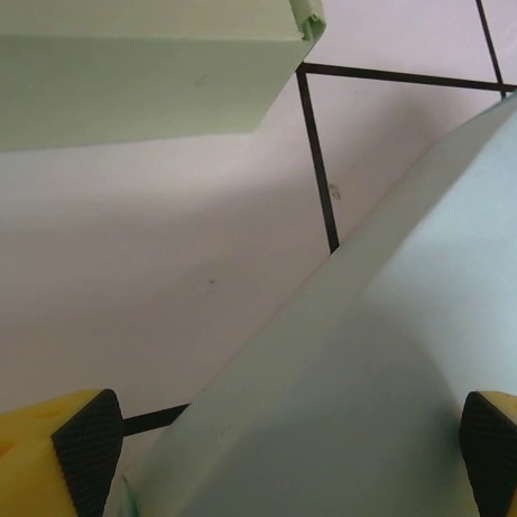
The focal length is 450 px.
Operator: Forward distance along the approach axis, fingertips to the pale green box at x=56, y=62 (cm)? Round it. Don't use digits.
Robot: two centimetres
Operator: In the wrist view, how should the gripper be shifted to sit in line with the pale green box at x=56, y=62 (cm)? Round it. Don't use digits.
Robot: four centimetres left and seven centimetres up
